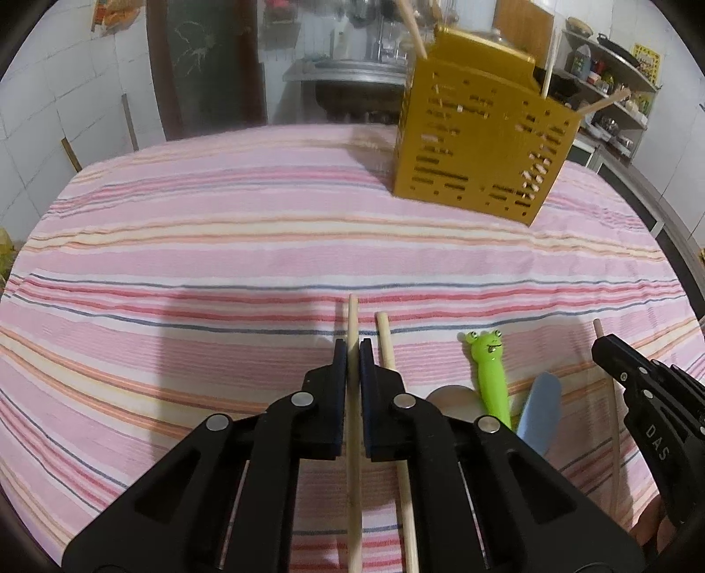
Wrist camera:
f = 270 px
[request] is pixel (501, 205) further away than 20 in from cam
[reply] No
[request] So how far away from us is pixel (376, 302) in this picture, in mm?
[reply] About 161 mm from the camera.
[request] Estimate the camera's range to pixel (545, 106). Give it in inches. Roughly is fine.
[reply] 5 in, roughly.
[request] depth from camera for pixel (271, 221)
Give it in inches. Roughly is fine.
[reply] It's roughly 8 in from the lens.
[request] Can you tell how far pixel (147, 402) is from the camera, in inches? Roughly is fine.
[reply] 4 in.
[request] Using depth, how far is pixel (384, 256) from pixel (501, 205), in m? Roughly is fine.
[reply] 0.14 m or so.
